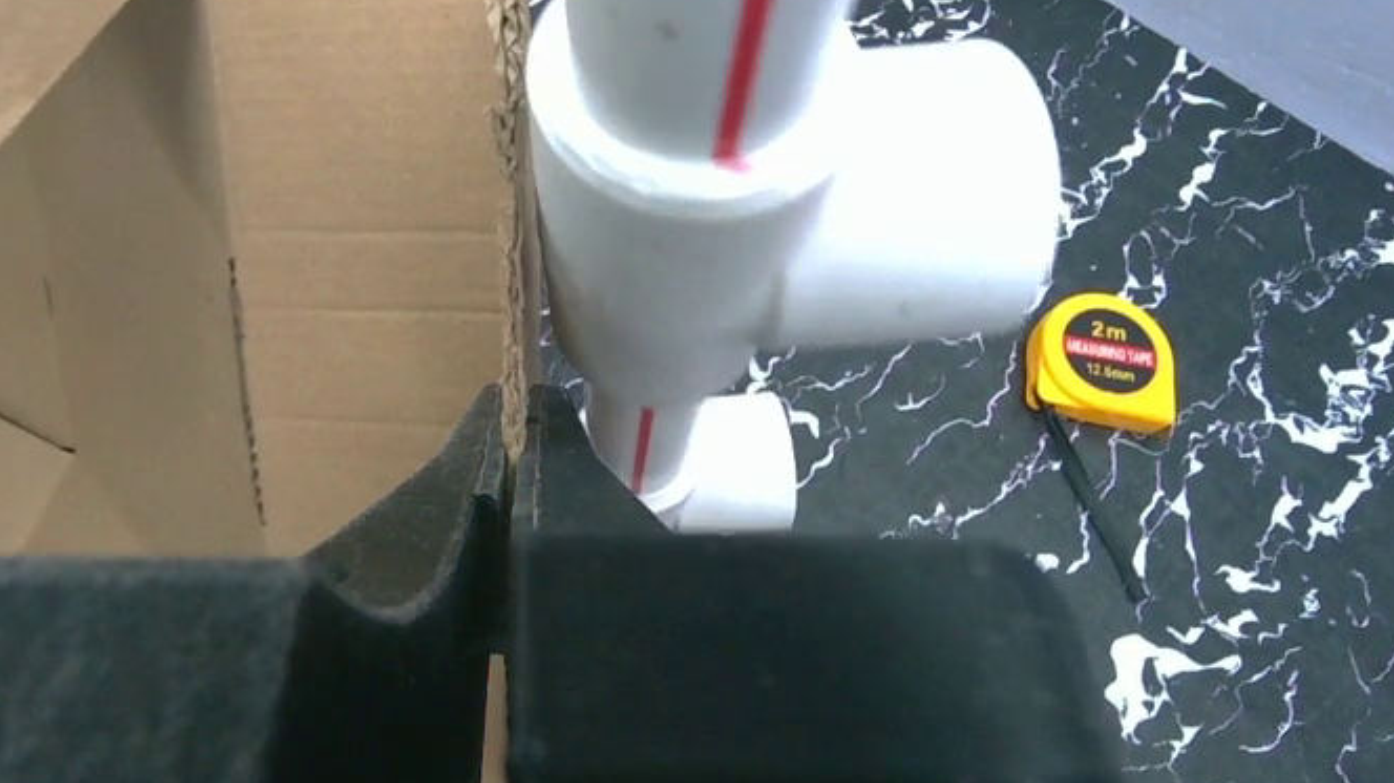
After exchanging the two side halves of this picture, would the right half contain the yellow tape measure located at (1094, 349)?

no

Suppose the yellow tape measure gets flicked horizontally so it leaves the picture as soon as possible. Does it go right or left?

right

